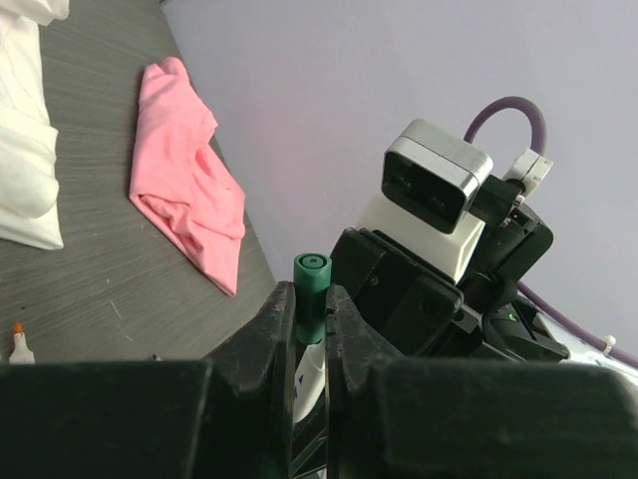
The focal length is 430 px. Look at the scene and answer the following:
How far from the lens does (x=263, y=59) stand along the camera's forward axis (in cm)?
70.3

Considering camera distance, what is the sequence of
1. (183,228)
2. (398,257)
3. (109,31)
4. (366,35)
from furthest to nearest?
(366,35) → (109,31) → (183,228) → (398,257)

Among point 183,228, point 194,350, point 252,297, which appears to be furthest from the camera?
point 252,297

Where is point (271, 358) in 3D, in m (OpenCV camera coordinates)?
(-0.009, 0.023, 0.084)

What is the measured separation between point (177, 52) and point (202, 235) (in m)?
0.356

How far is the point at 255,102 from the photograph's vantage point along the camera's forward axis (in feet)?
2.339

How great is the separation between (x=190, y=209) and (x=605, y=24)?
63.3 cm

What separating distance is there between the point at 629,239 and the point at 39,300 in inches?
29.60

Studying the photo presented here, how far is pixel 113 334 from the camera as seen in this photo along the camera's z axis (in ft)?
1.116

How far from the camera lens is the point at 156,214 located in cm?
45.1

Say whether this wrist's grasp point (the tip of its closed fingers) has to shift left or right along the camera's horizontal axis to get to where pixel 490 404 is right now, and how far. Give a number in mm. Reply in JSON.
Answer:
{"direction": "right", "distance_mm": 17}

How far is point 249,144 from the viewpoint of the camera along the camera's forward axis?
2.369ft

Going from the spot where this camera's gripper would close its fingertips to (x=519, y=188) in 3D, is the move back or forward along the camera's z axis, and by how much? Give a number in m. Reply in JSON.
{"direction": "forward", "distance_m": 0.042}

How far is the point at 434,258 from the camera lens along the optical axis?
21.0 cm

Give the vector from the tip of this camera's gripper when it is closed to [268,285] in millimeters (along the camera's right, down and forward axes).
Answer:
(-76, 55, 536)

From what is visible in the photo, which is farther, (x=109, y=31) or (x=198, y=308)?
(x=109, y=31)

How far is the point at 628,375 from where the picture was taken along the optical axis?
32.8 cm

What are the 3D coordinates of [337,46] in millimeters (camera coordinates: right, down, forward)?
(29, -306, 682)

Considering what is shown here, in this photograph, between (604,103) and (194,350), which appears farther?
(604,103)

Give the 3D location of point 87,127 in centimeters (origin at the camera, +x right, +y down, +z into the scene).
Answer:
(-22.0, -10.6, 40.4)

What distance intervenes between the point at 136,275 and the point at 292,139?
39.5cm

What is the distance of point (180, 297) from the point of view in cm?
44.8

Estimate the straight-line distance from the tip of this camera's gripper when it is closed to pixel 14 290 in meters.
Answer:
0.230

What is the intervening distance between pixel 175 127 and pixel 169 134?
0.051 feet

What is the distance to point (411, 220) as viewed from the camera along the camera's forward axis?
21.4 cm

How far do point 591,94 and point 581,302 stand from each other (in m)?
0.315
